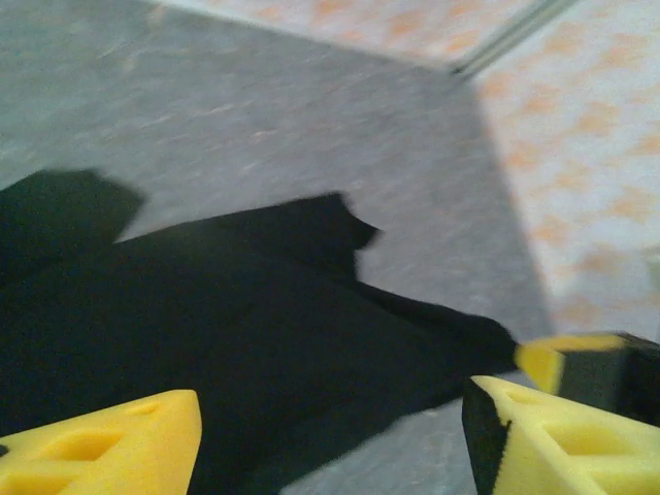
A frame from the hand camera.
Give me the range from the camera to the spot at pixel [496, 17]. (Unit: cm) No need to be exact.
66 centimetres
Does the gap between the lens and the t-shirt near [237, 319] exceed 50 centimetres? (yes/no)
no
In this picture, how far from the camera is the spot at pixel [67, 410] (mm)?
276 millimetres
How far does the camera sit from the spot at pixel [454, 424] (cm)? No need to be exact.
49 centimetres
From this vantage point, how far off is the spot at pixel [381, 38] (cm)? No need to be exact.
63 centimetres
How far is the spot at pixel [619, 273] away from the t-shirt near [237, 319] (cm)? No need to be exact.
59 centimetres
